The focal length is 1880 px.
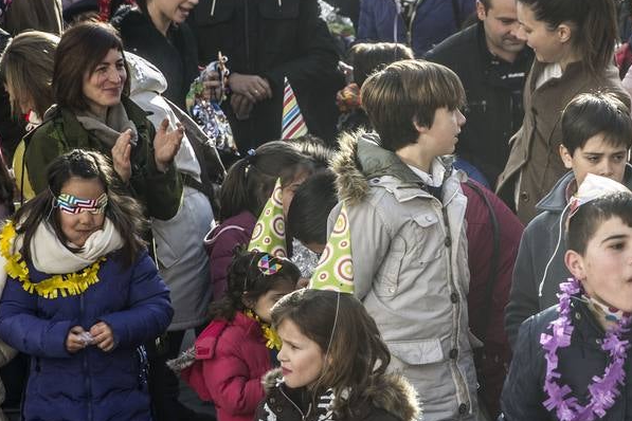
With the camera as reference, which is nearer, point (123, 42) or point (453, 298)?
point (453, 298)

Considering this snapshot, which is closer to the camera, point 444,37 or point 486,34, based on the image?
point 486,34

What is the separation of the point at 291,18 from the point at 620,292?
418cm

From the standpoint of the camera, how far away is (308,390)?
5220 mm

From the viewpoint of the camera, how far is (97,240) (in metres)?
6.39

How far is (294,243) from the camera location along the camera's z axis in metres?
6.57

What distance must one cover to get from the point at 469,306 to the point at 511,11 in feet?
5.69

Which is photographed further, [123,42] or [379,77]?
[123,42]

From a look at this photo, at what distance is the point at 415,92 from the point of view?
5881 millimetres

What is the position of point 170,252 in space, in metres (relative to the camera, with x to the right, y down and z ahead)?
(-0.55, 0.16, 7.19)

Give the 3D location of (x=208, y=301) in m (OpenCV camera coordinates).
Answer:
(-0.42, 0.35, 7.35)

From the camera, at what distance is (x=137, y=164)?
698 cm

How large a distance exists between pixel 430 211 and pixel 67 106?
1.66m

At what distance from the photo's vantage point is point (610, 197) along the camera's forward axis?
482cm

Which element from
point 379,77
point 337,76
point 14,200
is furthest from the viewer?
point 337,76

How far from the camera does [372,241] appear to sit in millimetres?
5885

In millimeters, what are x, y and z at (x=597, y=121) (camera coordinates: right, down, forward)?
(878, -278, 5826)

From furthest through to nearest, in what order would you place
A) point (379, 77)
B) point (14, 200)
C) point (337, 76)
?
point (337, 76) > point (14, 200) > point (379, 77)

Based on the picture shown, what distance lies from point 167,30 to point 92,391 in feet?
7.63

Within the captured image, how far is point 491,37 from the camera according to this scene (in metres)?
7.71

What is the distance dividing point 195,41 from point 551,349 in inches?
156

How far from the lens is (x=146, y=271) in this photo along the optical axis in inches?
258

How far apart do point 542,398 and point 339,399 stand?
59cm
